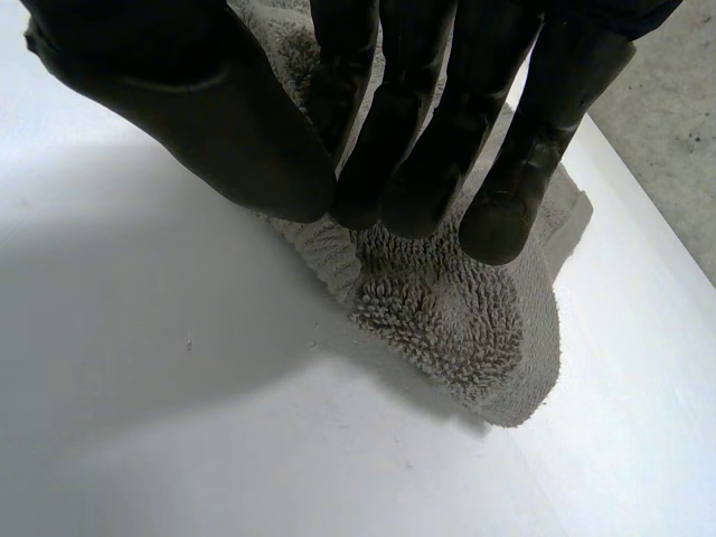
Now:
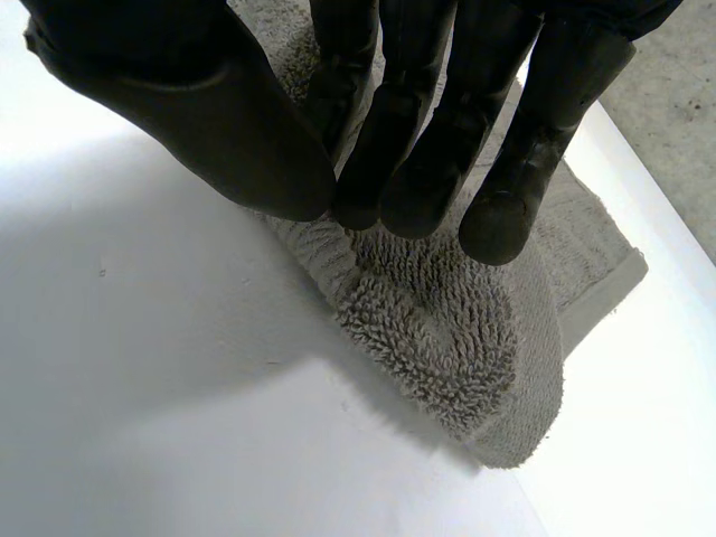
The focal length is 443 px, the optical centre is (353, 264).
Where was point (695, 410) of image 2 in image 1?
out of view
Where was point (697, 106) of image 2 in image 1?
[697, 139]
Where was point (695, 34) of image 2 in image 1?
[693, 70]
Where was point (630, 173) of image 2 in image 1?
[635, 204]
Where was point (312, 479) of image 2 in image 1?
out of view
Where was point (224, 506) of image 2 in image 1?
out of view
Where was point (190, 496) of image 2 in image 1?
out of view
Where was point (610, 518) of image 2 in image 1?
out of view
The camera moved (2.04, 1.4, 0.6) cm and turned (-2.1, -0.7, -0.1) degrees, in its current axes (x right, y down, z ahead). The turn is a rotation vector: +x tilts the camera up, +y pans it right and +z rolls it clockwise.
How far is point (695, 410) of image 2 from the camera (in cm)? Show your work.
Match in image 1: out of view, so can't triangulate
Depth by eye ≈ 27.8 cm
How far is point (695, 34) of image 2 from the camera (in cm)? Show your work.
Match in image 1: (693, 70)
Lens distortion: small
Without the rotation = (693, 70) rotated by (2.1, 0.7, 0.1) degrees = (708, 49)
Shift in y = 49 − 34 = 15 px
Pixels from centre = 49 − 264 = -215 px
Depth = (focal length × move down − pixels from centre × move ahead) ÷ shift = (443 × 1.4 − (-215) × 0.6) ÷ 15 = (620.2 − (-129)) ÷ 15 = 749.2 ÷ 15 = 49.9 cm
